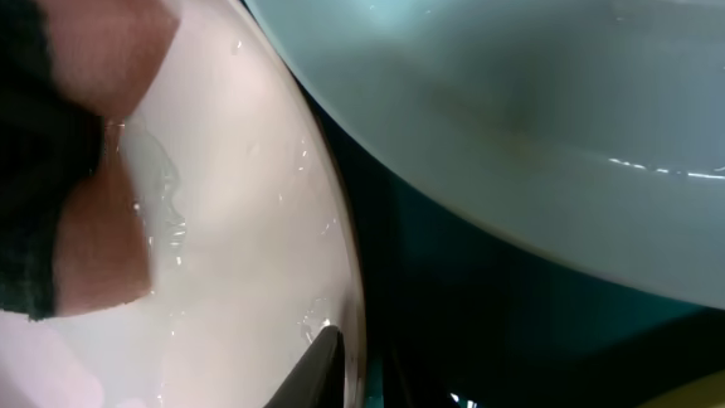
Note to self: check how much farther the spot at (413,253) is from the camera than the spot at (485,22).
2.1 centimeters
Please give distance of the spot at (336,297) from the pale blue plate at (568,101).
6.6 centimeters
Please determine how far apart the spot at (62,161) and the spot at (413,253) are.
9.3 centimeters
Looking at this photo, what's the depth of the pale blue plate at (568,101)?
7.6 centimeters
